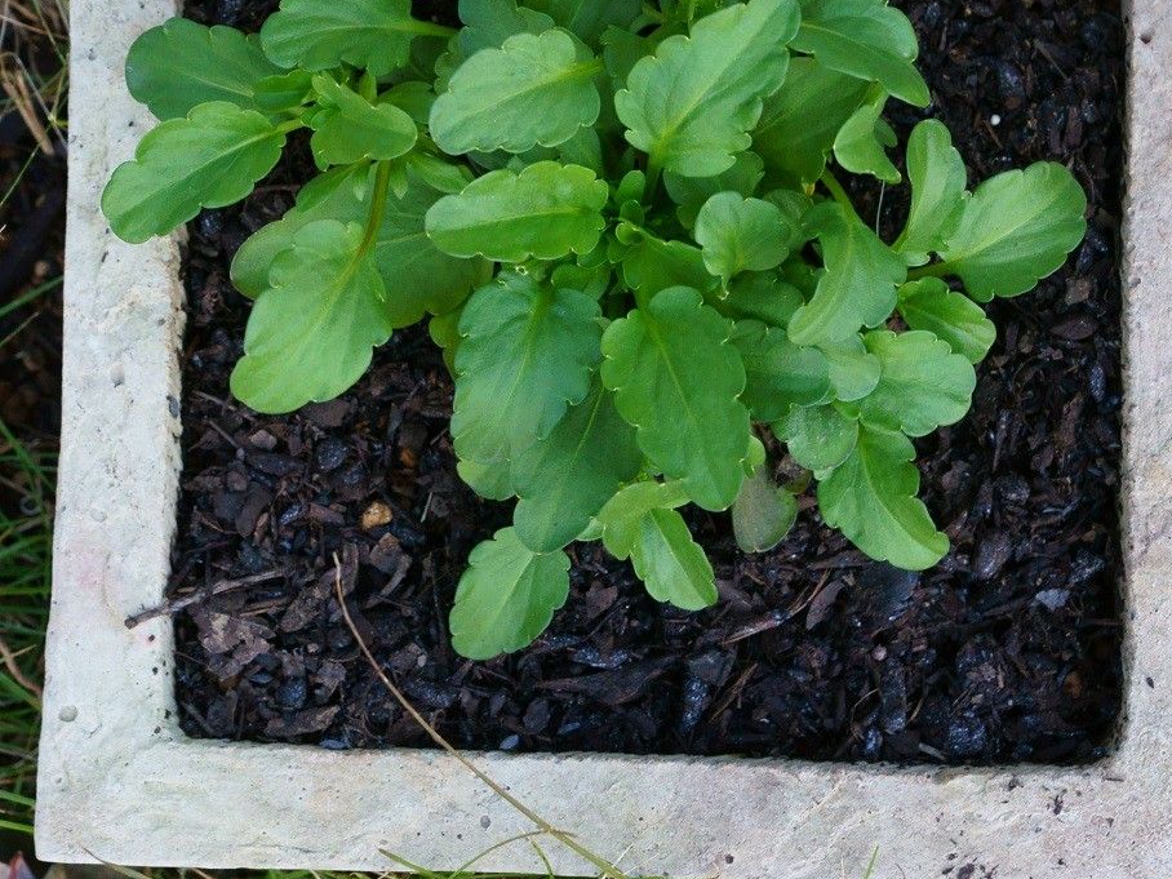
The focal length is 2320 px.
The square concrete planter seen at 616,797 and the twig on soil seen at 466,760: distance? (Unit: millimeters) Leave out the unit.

32

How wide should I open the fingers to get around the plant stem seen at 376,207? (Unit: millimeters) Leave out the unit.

3

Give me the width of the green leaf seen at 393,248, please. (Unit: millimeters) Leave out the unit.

34

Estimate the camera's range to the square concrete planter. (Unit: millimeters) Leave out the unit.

487

